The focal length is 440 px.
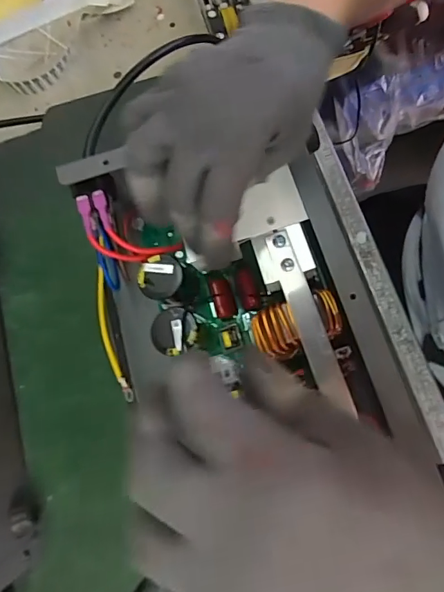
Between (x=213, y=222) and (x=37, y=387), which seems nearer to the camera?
(x=213, y=222)

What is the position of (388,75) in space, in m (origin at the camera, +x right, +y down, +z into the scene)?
(0.312, -0.415, 0.737)

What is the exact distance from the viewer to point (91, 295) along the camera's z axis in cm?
43.8

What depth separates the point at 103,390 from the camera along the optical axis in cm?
42.9

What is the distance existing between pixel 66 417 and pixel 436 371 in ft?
1.086

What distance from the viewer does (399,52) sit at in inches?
28.84

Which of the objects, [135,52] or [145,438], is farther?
[135,52]

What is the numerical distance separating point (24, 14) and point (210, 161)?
1.909 ft

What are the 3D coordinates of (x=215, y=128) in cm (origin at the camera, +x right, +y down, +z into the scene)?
(-0.2, -8.3, 20.4)

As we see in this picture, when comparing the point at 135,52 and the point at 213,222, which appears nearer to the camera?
the point at 213,222

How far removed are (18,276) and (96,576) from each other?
0.832ft

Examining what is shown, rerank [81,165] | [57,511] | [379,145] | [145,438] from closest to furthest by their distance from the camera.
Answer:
[145,438]
[81,165]
[57,511]
[379,145]

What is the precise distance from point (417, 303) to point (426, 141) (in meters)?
0.695

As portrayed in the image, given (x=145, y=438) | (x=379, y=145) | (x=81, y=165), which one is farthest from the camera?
(x=379, y=145)

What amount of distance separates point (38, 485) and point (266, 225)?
0.293 m

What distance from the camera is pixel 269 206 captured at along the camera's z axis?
0.269 metres

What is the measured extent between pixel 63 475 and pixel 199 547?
0.944 feet

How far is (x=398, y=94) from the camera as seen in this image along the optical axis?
778 mm

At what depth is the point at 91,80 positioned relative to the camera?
23.20 inches

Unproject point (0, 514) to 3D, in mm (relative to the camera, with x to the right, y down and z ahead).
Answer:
(-159, 151, 390)

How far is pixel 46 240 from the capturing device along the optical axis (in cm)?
44.2

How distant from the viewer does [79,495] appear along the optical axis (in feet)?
1.364

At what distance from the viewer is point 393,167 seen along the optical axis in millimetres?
977
